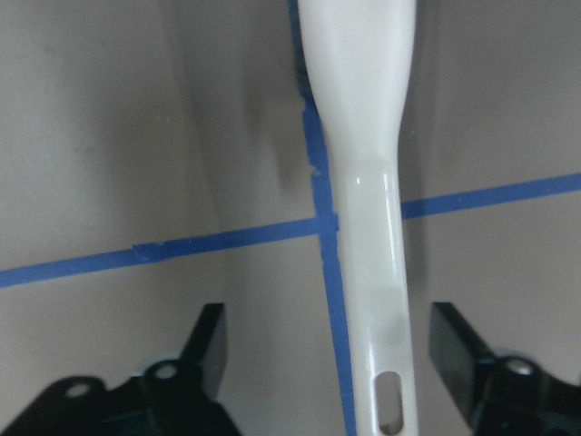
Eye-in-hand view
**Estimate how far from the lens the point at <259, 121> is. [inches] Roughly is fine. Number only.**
8

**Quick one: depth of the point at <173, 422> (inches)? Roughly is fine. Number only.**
4

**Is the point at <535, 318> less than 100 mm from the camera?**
no

